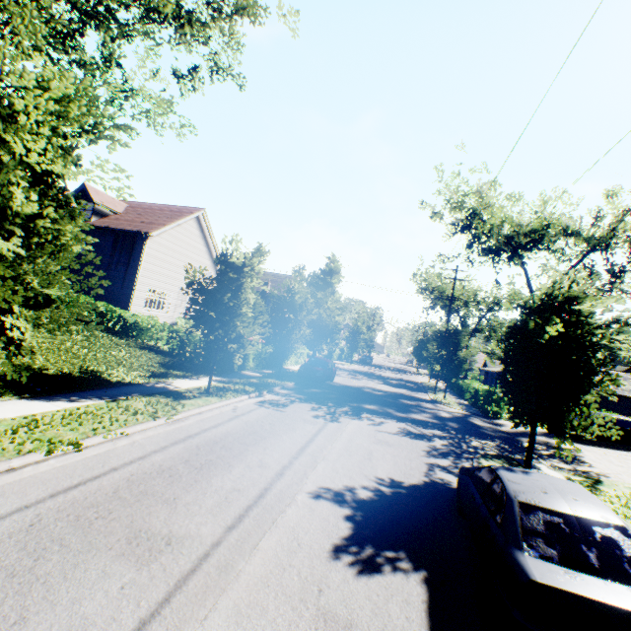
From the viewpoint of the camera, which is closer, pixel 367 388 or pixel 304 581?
pixel 304 581

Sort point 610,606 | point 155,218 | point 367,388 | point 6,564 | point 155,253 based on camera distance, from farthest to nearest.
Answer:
point 155,218, point 155,253, point 367,388, point 6,564, point 610,606

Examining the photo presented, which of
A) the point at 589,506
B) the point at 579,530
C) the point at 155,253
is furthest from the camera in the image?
the point at 155,253

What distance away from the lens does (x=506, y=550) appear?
4.05 meters

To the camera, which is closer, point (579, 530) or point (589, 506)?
point (579, 530)

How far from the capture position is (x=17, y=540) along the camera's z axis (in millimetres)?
3953

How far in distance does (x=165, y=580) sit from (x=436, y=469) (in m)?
8.08

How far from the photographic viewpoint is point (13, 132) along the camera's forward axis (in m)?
4.77

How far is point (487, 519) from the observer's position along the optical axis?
4871 millimetres

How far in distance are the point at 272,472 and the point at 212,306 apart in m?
6.38

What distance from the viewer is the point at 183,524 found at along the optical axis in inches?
192

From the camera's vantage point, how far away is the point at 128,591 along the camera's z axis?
141 inches

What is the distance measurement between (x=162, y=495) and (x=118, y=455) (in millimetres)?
1835

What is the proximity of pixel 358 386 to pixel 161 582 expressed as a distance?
21.1 m

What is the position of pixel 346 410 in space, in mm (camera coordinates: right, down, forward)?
(1480, 4533, 15031)

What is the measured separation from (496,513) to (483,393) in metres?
20.3

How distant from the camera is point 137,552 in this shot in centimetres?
414

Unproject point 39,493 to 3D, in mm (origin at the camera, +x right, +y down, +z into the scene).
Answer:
(-4296, 2774, 4918)

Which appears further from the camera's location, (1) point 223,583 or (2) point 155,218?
(2) point 155,218

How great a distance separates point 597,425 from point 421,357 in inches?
1560

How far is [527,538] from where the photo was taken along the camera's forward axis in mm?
4031

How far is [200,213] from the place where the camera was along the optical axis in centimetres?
2950

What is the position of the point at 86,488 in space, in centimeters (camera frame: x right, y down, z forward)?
(-383, 289, 527)
